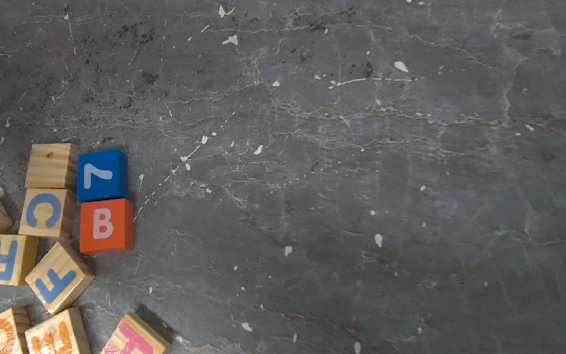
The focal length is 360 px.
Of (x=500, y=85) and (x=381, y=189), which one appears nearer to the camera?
(x=381, y=189)

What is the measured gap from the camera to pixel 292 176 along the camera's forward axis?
22.8 centimetres

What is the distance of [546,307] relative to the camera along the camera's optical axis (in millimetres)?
215

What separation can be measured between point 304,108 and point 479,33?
115mm

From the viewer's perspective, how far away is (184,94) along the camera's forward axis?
0.790 feet

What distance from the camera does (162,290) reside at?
0.671ft

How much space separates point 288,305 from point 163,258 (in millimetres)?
79

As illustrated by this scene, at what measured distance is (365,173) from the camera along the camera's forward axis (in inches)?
9.08

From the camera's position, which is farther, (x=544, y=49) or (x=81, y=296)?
(x=544, y=49)

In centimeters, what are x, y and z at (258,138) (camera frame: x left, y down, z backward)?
(1.8, -2.3, -23.4)

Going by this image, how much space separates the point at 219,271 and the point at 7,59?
233 millimetres

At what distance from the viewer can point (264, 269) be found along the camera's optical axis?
212 millimetres

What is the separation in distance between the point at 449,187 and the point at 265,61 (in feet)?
0.436

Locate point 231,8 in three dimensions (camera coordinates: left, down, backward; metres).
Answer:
(0.040, -0.115, -0.261)

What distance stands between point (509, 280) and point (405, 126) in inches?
3.67

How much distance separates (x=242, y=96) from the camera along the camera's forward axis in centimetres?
24.2

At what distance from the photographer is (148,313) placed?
0.200 m

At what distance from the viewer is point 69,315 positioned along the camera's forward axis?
0.185 metres

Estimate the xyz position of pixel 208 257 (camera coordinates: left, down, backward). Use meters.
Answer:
(0.047, 0.046, -0.212)

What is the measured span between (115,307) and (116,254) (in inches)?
1.19

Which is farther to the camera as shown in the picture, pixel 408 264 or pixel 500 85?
pixel 500 85
